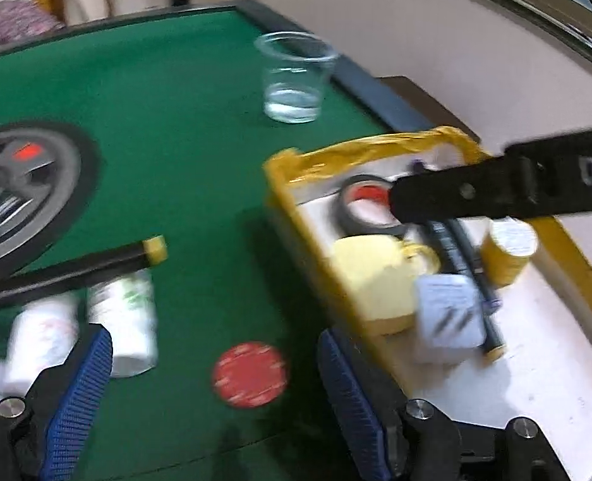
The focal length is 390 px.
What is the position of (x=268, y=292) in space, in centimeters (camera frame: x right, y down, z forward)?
(-1.7, 3.3, 24.1)

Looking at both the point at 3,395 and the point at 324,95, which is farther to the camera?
the point at 324,95

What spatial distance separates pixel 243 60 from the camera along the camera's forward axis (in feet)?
1.526

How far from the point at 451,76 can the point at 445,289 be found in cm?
101.2

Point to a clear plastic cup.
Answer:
(294, 83)

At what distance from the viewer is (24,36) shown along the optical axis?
53.61 inches

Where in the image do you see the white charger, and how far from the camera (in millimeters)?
[447,316], 206 millimeters

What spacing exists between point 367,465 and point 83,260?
171 millimetres

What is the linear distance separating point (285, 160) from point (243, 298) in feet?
0.306

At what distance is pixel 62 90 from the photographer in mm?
384

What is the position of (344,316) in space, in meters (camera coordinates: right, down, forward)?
(0.026, 0.039, 0.197)

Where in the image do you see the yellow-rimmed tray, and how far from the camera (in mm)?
[372, 150], 286 mm

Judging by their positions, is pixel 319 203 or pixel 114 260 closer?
pixel 114 260

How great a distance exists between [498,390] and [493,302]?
57mm

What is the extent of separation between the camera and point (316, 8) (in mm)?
1407

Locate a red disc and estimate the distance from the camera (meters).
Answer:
(248,373), 0.202 meters

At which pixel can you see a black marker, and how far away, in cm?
[50, 279], 17.1 cm

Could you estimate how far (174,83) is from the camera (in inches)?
16.08

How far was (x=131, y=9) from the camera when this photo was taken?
181.2 centimetres

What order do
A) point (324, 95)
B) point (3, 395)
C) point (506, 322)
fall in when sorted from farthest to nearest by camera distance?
point (324, 95), point (506, 322), point (3, 395)

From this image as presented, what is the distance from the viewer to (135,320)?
0.183 meters

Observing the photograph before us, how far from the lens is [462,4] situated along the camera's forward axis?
860 millimetres
